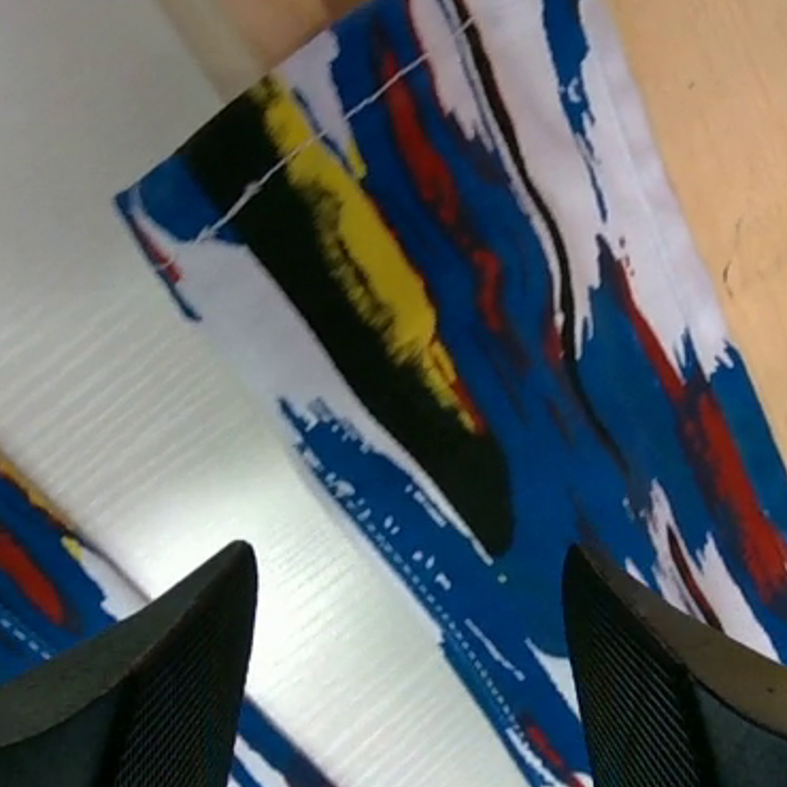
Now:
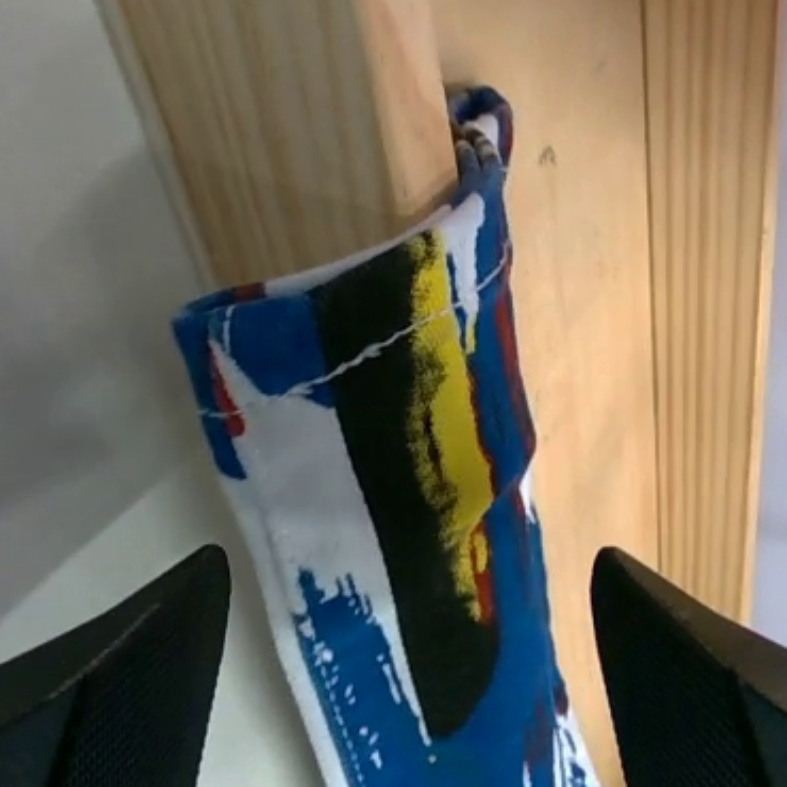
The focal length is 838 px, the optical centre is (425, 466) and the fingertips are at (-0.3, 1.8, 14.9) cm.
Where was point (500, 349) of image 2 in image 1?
[408, 165]
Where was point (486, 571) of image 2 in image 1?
[457, 381]
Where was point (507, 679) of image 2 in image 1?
[527, 485]
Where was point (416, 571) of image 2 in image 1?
[393, 389]
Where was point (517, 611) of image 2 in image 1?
[509, 416]
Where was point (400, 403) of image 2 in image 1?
[309, 234]
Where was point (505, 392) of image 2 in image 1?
[420, 206]
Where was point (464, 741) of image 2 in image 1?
[522, 555]
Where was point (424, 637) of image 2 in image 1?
[436, 455]
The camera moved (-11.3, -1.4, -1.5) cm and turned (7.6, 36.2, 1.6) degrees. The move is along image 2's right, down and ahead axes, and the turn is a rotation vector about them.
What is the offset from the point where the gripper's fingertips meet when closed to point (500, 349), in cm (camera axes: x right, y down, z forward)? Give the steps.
Same point in image 1: (408, 165)
Lens distortion: small
With the camera's turn undone = (408, 165) rotated by (-7.6, -36.2, -1.6) degrees = (-210, 239)
Disparity in x = -210 − 500 = -710 px
Pixels from centre = -210 − 425 = -635 px
Depth = (focal length × move right − pixels from centre × move ahead) ÷ disparity = (838 × (-11.3) − (-635) × (-1.5)) ÷ (-710) = (-9469.4 − 952.5) ÷ (-710) = -10421.9 ÷ (-710) = 14.7 cm
Right of the camera = (x − centre x) × depth ÷ focal length = (500 − 425) × 14.7 ÷ 838 = 1.3 cm
Down from the camera = (y − centre y) × depth ÷ focal length = (349 − 466) × 14.7 ÷ 838 = -2.1 cm
From the fingertips = (right, down, depth) − fingertips = (1.3, -2.1, 14.7) − (-0.3, 1.8, 14.9) = (1.6, -3.9, -0.2) cm
Between the fingers? no
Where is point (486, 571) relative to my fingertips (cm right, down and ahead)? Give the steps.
Same point in image 1: (457, 381)
Lens distortion: small
With the camera's turn undone = (457, 381) rotated by (-7.6, -36.2, -1.6) degrees = (-141, 498)
Disparity in x = -141 − 486 = -627 px
Pixels from centre = -141 − 425 = -566 px
Depth = (focal length × move right − pixels from centre × move ahead) ÷ disparity = (838 × (-11.3) − (-566) × (-1.5)) ÷ (-627) = (-9469.4 − 849) ÷ (-627) = -10318.4 ÷ (-627) = 16.5 cm
Right of the camera = (x − centre x) × depth ÷ focal length = (486 − 425) × 16.5 ÷ 838 = 1.2 cm
Down from the camera = (y − centre y) × depth ÷ focal length = (571 − 466) × 16.5 ÷ 838 = 2.1 cm
From the fingertips = (right, down, depth) − fingertips = (1.2, 2.1, 16.5) − (-0.3, 1.8, 14.9) = (1.5, 0.3, 1.6) cm
Between the fingers? maybe
